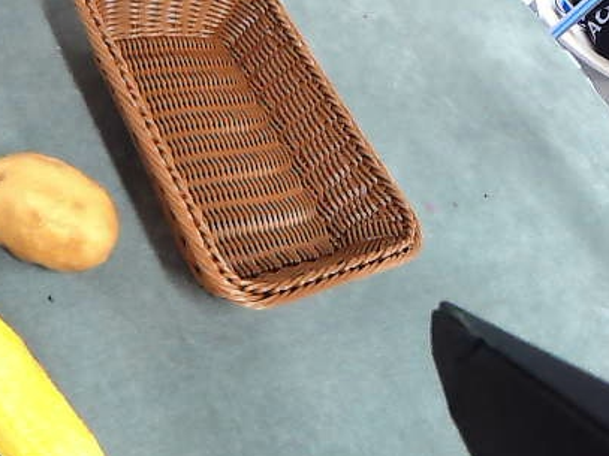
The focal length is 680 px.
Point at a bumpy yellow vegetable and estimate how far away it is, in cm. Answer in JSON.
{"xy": [20, 410], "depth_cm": 33.2}
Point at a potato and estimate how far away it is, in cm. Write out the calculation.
Pixel: (30, 204)
Edges: (18, 257), (65, 164)
Apparent size = sqrt((65 - 18)**2 + (257 - 164)**2) = 104 px
True size ~ 6.2 cm
Distance from the camera = focal length * true size / apparent size = 680 * 6.2 / 104 = 40.5 cm
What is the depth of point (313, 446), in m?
0.440
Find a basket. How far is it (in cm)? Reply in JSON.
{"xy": [282, 204], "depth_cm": 54.3}
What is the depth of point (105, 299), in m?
0.432
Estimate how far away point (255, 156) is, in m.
0.563
